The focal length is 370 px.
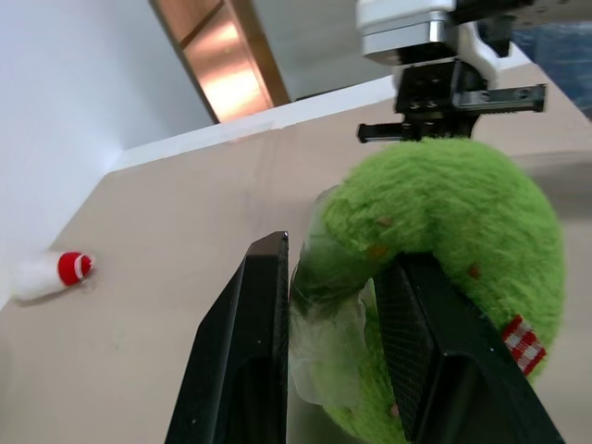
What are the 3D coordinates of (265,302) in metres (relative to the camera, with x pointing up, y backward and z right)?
(-0.014, -0.065, -0.006)

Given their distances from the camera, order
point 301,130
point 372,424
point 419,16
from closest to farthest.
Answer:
point 372,424, point 419,16, point 301,130

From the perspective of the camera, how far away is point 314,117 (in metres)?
0.622

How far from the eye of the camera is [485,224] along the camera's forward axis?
7.0 cm

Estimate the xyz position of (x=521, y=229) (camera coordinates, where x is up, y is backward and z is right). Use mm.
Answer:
(-1, -70, 43)

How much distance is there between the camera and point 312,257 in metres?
0.083

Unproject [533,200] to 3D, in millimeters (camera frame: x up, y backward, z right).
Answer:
(4, -70, 45)

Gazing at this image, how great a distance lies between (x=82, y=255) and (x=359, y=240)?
1.567 ft

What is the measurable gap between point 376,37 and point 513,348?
6.55 inches

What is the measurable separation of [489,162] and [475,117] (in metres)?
0.177

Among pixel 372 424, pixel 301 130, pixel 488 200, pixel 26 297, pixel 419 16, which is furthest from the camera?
pixel 301 130

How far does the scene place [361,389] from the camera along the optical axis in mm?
97

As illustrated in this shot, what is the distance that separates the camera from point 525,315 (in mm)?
75

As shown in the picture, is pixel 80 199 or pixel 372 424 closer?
pixel 372 424

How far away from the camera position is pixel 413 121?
229 millimetres

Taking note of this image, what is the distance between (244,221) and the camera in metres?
0.462

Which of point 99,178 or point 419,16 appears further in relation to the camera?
point 99,178

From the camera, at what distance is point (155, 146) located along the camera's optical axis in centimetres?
76.3

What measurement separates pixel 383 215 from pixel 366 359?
0.147ft

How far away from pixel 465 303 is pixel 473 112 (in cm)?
17.6

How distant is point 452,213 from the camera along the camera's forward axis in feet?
0.229
